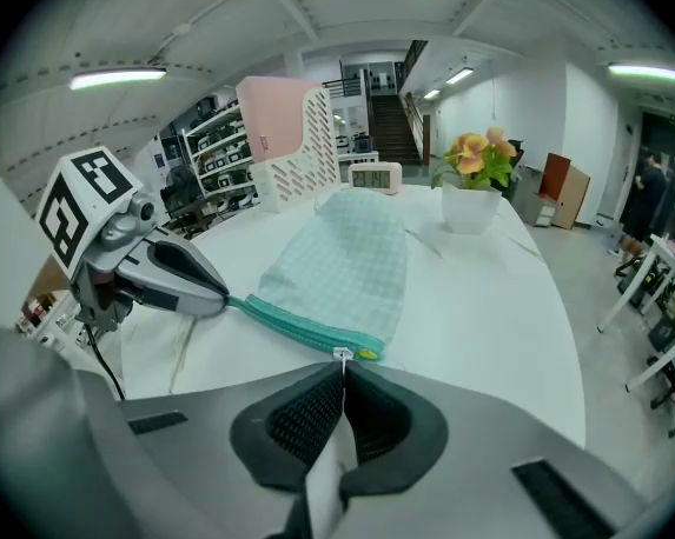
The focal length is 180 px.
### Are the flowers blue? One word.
No

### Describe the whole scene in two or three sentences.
Two grippers are working at a white table, holding a light teal checked pouch near the ends of its zip. Behind the pouch are a pink and white holder, a small digital clock and a white pot of orange flowers. The room beyond has shelves, a staircase, ceiling lights and a person standing at the right.

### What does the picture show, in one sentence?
A wide-angle view from a gripper shows a light teal zipped pouch on a white table, with a second gripper holding it at the left.

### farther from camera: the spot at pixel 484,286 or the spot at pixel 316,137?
The spot at pixel 316,137.

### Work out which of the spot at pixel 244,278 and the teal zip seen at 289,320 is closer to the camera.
The teal zip seen at 289,320.

